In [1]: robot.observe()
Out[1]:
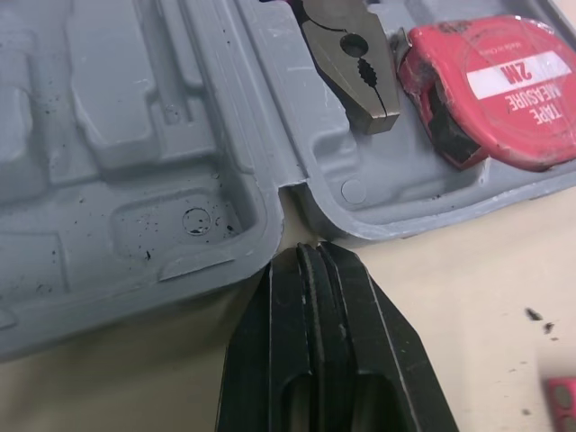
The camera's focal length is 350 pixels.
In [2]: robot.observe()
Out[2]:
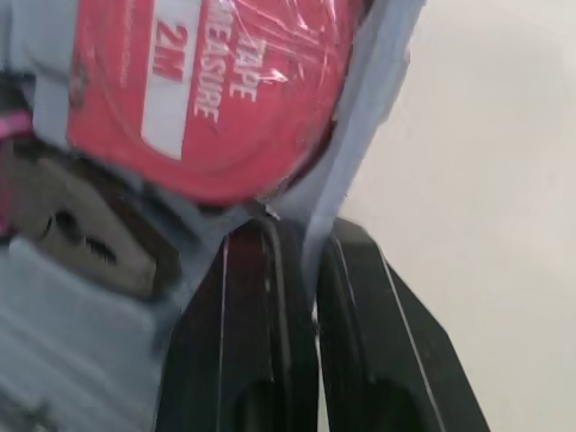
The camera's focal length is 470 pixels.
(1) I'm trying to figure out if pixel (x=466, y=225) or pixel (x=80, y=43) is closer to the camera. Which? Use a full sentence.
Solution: Between pixel (x=466, y=225) and pixel (x=80, y=43), the one that comes first in depth is pixel (x=80, y=43).
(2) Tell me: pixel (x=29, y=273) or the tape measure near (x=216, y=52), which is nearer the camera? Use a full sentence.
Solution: Between pixel (x=29, y=273) and the tape measure near (x=216, y=52), the lens is nearest to the tape measure near (x=216, y=52).
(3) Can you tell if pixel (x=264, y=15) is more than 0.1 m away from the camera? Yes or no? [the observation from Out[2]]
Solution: no
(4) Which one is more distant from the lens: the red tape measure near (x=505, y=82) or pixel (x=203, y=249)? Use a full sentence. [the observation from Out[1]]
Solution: Out of the red tape measure near (x=505, y=82) and pixel (x=203, y=249), the one further from the camera is the red tape measure near (x=505, y=82).
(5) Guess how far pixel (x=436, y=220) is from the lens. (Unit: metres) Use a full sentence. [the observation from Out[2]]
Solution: Along the camera's viewing axis, pixel (x=436, y=220) is 0.154 m out.
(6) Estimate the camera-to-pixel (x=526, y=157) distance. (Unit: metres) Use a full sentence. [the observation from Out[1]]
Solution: Relative to the camera, pixel (x=526, y=157) sits at a depth of 0.106 m.
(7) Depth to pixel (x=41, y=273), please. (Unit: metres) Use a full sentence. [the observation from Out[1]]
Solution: Pixel (x=41, y=273) sits 0.083 m from the camera.
